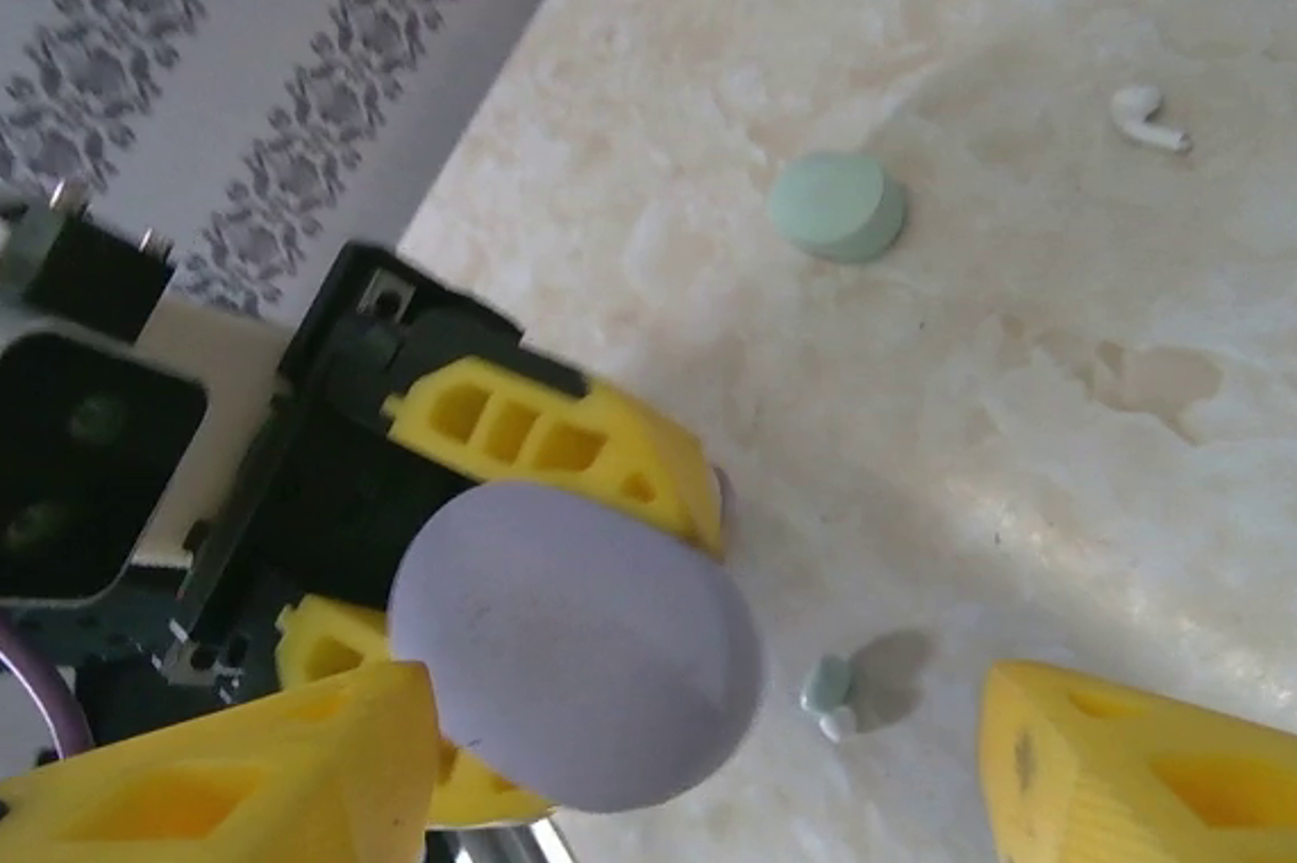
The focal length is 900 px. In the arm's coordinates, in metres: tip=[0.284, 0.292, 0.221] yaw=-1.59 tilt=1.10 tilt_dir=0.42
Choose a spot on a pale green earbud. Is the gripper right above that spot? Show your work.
Pale green earbud: pixel (834, 689)
Spot straight below the gripper: (1201, 784)
Error right in the picture ≈ -0.106 m
Error up in the picture ≈ 0.033 m
Picture right, in the arm's axes = (cos(yaw), sin(yaw)) = (cos(-1.59), sin(-1.59)) = (-0.019, -1.000)
Picture up, in the arm's axes = (-sin(yaw), cos(yaw)) = (1.000, -0.019)
Move = error right × picture right + error up × picture up = -0.106 × (-0.019, -1.000) + 0.033 × (1.000, -0.019) = (0.035, 0.105) m
New position = tip + move = (0.284, 0.292) + (0.035, 0.105) = (0.319, 0.397) m
Length of the move = √(0.035² + 0.105²) = 0.111 m
Lined up (within 0.02 m)? 0.111 ≥ 0.02, so no
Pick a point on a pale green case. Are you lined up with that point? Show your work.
Pale green case: pixel (839, 205)
Spot straight below the gripper: (1201, 784)
Error right in the picture ≈ -0.076 m
Error up in the picture ≈ 0.214 m
Picture right, in the arm's axes = (cos(yaw), sin(yaw)) = (cos(-1.59), sin(-1.59)) = (-0.019, -1.000)
Picture up, in the arm's axes = (-sin(yaw), cos(yaw)) = (1.000, -0.019)
Move = error right × picture right + error up × picture up = -0.076 × (-0.019, -1.000) + 0.214 × (1.000, -0.019) = (0.215, 0.072) m
New position = tip + move = (0.284, 0.292) + (0.215, 0.072) = (0.499, 0.364) m
Length of the move = √(0.215² + 0.072²) = 0.227 m
Lined up (within 0.02 m)? 0.227 ≥ 0.02, so no
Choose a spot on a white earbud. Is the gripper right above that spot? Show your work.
White earbud: pixel (1139, 110)
Spot straight below the gripper: (1201, 784)
Error right in the picture ≈ 0.034 m (measured parallel to the ground, though from here the point appears left of the landing spot)
Error up in the picture ≈ 0.212 m
Picture right, in the arm's axes = (cos(yaw), sin(yaw)) = (cos(-1.59), sin(-1.59)) = (-0.019, -1.000)
Picture up, in the arm's axes = (-sin(yaw), cos(yaw)) = (1.000, -0.019)
Move = error right × picture right + error up × picture up = 0.034 × (-0.019, -1.000) + 0.212 × (1.000, -0.019) = (0.211, -0.038) m
New position = tip + move = (0.284, 0.292) + (0.211, -0.038) = (0.495, 0.254) m
Length of the move = √(0.211² + (-0.038)²) = 0.214 m
Lined up (within 0.02 m)? 0.214 ≥ 0.02, so no
